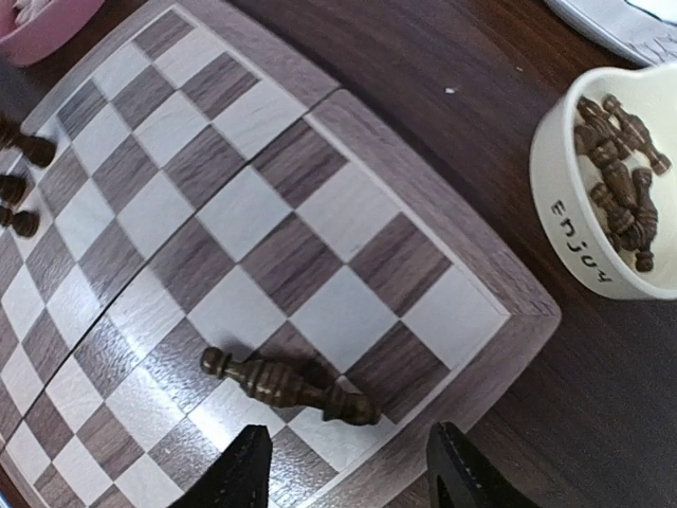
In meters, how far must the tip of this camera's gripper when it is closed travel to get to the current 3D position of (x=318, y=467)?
0.048

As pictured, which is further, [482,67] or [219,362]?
[482,67]

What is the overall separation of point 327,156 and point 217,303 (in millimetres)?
74

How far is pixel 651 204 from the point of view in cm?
14.5

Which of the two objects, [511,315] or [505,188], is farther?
[505,188]

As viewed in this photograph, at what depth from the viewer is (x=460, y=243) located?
0.139 m

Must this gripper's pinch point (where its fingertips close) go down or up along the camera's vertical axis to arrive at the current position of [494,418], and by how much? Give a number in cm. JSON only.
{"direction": "down", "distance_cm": 2.7}

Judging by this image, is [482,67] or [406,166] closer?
[406,166]

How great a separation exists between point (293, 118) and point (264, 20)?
0.095 meters

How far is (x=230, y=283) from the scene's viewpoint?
136 millimetres

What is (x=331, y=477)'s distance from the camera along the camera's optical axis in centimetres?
12.5

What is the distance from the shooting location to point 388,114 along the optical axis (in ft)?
0.573

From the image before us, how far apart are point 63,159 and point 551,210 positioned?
0.250 metres

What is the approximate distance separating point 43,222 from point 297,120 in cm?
14.1

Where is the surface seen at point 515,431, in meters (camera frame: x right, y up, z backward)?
(0.086, -0.090, -0.150)

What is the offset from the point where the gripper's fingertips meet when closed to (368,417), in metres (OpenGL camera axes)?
(0.008, -0.008, -0.033)

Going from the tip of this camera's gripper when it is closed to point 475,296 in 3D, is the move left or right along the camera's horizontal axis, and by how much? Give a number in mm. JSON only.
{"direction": "right", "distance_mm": 51}

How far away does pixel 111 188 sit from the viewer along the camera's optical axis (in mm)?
142

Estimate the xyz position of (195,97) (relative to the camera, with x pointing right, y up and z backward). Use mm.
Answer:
(-70, 72, -149)

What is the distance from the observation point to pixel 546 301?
136mm

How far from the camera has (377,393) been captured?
0.429ft

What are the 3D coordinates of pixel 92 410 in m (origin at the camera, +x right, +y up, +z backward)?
(-0.116, -0.073, -0.126)

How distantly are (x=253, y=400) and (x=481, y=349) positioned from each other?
9.3 centimetres

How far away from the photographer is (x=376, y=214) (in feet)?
0.462

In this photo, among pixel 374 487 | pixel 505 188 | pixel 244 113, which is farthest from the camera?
pixel 505 188

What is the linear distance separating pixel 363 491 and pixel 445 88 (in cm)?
20.1

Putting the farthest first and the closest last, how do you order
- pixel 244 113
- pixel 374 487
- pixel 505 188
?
pixel 505 188 > pixel 244 113 > pixel 374 487
